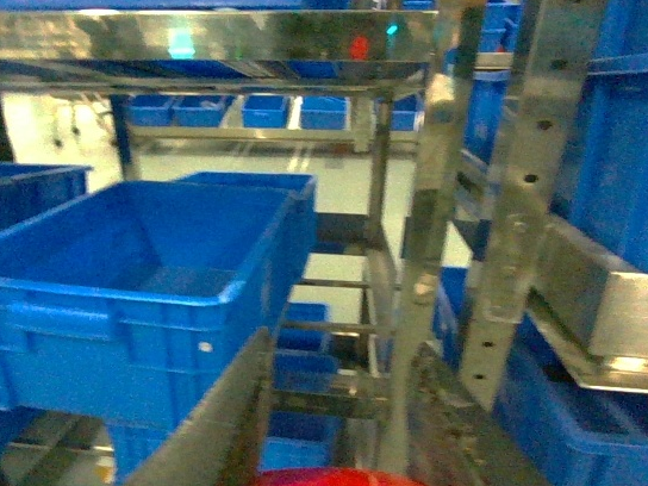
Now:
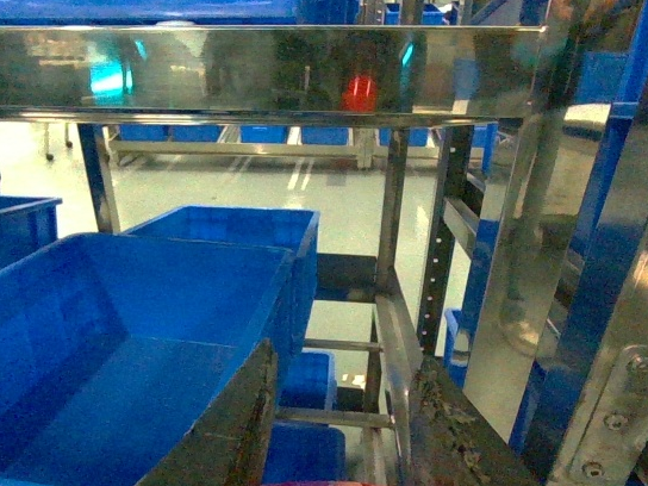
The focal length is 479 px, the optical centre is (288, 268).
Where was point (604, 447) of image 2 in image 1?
[502, 293]
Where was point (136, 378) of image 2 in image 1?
[171, 291]
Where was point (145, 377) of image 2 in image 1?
[179, 290]
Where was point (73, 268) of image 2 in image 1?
[119, 207]
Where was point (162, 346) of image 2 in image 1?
[189, 271]
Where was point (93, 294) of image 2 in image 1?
[134, 230]
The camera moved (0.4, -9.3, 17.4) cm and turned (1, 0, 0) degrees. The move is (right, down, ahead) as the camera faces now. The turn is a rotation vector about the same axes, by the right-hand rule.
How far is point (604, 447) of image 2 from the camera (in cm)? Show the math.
Match in image 1: (502, 293)
Lens distortion: small
With the camera's turn undone = (502, 293) rotated by (-1, 0, 0) degrees = (502, 301)
Shift in y = 301 - 447 = -146 px
Pixels from centre = 301 - 268 = 33 px
Depth = (focal length * move down - pixels from centre * move ahead) / shift = (479 * (-9.3) - 33 * 17.4) / (-146) = (-4454.7 - 574.2) / (-146) = -5028.9 / (-146) = 34.4 cm
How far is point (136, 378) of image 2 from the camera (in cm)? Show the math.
Match in image 1: (171, 291)
Lens distortion: small
With the camera's turn undone = (171, 291) rotated by (-1, 0, 0) degrees = (171, 299)
Shift in y = 299 - 378 = -79 px
Pixels from centre = 299 - 268 = 31 px
Depth = (focal length * move down - pixels from centre * move ahead) / shift = (479 * (-9.3) - 31 * 17.4) / (-79) = (-4454.7 - 539.4) / (-79) = -4994.1 / (-79) = 63.2 cm
